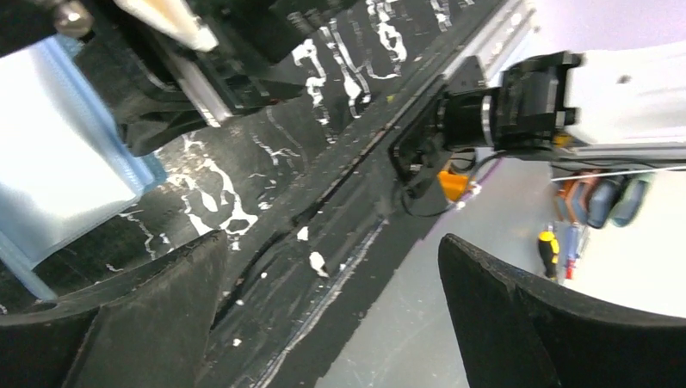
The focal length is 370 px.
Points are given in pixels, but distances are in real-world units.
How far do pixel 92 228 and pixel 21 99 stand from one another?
7.2 cm

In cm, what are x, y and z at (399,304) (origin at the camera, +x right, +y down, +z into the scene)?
(6.1, 11.9, 39.9)

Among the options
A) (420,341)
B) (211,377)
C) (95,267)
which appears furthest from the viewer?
(420,341)

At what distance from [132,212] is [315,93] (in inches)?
6.54

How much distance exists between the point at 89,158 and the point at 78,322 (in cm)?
16.8

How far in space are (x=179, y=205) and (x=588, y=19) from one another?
59.8 cm

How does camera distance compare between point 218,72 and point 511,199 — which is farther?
point 511,199

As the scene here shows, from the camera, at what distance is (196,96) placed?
0.101 meters

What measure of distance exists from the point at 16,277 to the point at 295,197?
181 millimetres

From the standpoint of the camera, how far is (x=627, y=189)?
0.598 metres

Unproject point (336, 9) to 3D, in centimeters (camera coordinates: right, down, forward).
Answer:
(-0.2, -6.3, 12.8)

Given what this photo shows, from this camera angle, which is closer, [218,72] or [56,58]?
[218,72]

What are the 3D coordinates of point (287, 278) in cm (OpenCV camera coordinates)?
(-4.6, 6.9, 30.5)

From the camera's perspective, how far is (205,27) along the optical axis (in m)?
0.098

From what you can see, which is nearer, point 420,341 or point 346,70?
point 346,70

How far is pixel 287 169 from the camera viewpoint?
295 mm

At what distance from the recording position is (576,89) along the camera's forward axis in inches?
11.87

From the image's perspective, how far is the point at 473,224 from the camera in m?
0.491

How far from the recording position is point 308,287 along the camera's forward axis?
320 mm

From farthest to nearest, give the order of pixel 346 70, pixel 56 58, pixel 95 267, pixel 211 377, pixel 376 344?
pixel 376 344
pixel 346 70
pixel 211 377
pixel 95 267
pixel 56 58

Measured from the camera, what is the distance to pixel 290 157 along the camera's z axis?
0.975 ft

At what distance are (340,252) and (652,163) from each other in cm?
54.4

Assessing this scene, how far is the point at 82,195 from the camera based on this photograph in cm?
19.7
